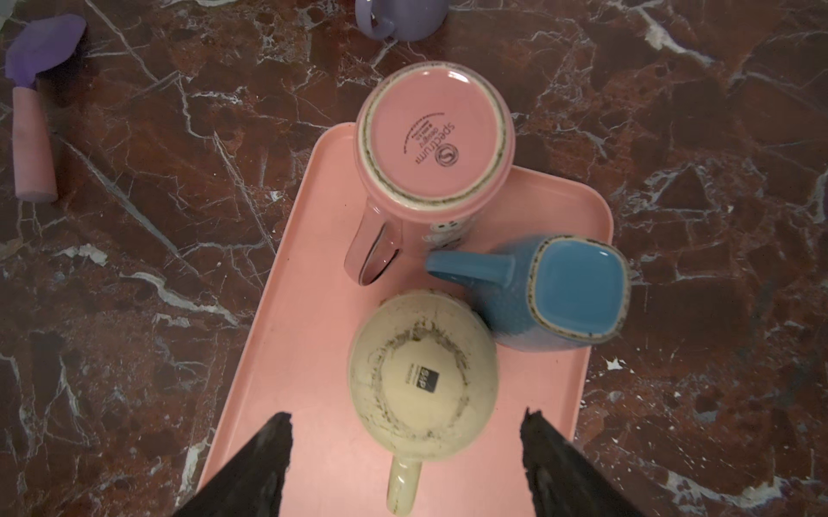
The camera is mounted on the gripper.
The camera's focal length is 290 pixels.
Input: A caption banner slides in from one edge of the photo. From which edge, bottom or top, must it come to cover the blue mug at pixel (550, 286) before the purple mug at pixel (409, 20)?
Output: Bottom
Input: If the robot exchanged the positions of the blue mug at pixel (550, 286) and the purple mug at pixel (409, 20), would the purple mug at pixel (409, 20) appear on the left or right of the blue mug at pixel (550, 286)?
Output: Right
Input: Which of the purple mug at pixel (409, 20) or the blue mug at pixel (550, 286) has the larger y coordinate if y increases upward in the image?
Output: The purple mug
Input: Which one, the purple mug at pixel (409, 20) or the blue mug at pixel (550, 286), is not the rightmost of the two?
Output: The purple mug
